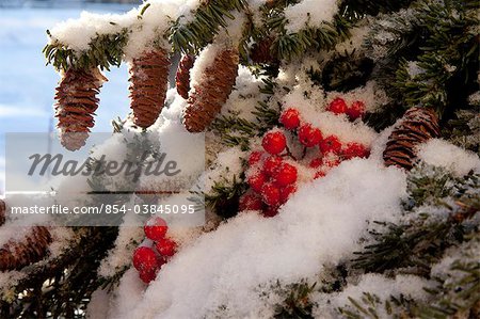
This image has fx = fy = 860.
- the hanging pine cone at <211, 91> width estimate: 22 mm.
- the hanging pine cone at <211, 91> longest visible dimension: 63 mm.
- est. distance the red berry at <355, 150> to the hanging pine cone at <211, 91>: 107 mm.
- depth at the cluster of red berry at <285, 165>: 538 mm.
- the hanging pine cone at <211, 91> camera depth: 580 mm.
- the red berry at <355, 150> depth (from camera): 547 mm.
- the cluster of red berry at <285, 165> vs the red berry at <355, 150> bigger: The cluster of red berry.
